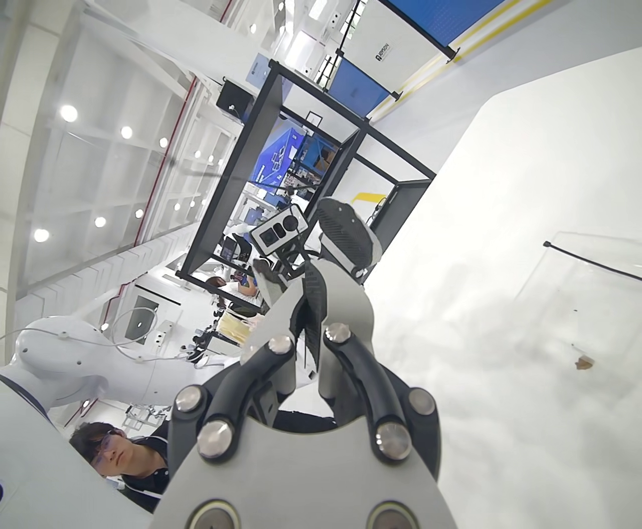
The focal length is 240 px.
The white hall panel at pixel (396, 37) and the point at (468, 499): which one is nearer to the camera? Answer: the point at (468, 499)
The point at (85, 307) and the point at (144, 177): which one is nearer to the camera? Answer: the point at (85, 307)
The point at (385, 283) and the point at (188, 56): which one is nearer to the camera? Answer: the point at (385, 283)
The point at (310, 15) and the point at (37, 285): which one is nearer to the camera? Answer: the point at (37, 285)
How much is the distance from the point at (468, 499) to the white hall panel at pixel (396, 37)? Answer: approx. 13.3 feet
